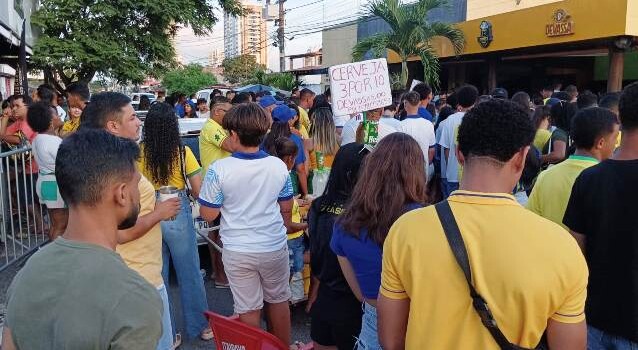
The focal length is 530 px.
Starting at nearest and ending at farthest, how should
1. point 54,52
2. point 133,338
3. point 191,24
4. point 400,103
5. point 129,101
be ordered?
point 133,338 → point 129,101 → point 400,103 → point 54,52 → point 191,24

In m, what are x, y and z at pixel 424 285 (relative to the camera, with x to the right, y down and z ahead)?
(0.34, 0.36, 1.71)

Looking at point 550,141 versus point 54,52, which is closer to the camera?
point 550,141

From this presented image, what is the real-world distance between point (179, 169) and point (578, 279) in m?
2.89

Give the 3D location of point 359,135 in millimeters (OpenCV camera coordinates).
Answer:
(411, -401, 5375)

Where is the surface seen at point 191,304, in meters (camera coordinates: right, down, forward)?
(-1.04, 1.05, 4.30)

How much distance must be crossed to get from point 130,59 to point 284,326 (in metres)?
18.1

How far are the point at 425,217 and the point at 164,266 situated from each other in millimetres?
2808

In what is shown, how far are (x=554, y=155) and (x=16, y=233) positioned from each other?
6241mm

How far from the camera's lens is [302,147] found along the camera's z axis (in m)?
5.76

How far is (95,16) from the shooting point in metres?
19.0

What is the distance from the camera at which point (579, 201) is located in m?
2.40

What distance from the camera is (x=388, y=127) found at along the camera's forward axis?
5.86 meters

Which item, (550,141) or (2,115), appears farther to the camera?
(2,115)

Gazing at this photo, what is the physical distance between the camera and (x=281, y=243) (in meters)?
3.62

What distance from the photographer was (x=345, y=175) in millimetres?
2828

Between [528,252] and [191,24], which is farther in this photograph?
[191,24]

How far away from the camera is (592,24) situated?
13.2 metres

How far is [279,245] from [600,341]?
6.48ft

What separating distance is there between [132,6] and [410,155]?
19.1 metres

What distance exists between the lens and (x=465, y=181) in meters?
1.75

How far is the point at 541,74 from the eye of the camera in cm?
2191

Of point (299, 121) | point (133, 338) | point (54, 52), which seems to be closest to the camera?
point (133, 338)
